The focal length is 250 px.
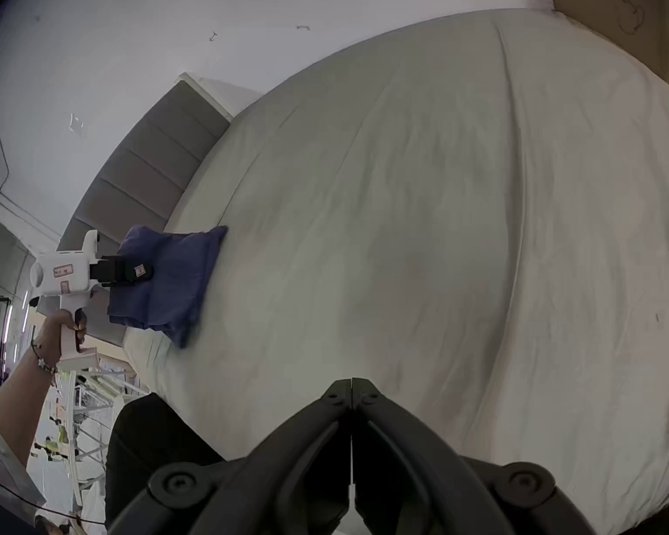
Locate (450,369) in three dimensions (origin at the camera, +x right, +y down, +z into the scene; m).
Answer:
(0.080, 0.071, 0.149)

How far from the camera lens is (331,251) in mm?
259

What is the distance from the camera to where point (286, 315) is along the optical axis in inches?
9.99

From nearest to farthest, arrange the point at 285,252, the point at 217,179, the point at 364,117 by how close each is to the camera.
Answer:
the point at 285,252, the point at 364,117, the point at 217,179

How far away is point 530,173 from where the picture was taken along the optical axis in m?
0.172

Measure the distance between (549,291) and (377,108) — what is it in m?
0.359

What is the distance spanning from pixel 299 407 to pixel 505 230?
0.232m

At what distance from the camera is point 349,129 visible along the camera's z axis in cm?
35.6

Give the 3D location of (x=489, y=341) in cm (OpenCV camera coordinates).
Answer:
(10.6, 5.0, 14.3)

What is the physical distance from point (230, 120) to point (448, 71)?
1143mm

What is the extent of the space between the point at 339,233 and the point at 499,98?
0.280 metres

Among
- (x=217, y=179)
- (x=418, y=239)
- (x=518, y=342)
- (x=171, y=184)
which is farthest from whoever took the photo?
(x=171, y=184)

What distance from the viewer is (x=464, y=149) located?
0.223 m

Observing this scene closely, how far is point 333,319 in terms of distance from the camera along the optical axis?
220 millimetres

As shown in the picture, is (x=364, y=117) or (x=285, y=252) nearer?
(x=285, y=252)

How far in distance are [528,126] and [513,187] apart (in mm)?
102

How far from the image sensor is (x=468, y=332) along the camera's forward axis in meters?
0.153

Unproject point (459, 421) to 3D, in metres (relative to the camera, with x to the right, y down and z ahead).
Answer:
(0.083, 0.102, 0.130)

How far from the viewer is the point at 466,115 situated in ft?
0.794

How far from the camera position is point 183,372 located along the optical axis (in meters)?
0.324

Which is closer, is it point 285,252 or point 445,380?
point 445,380

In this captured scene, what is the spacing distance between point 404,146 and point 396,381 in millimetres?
257
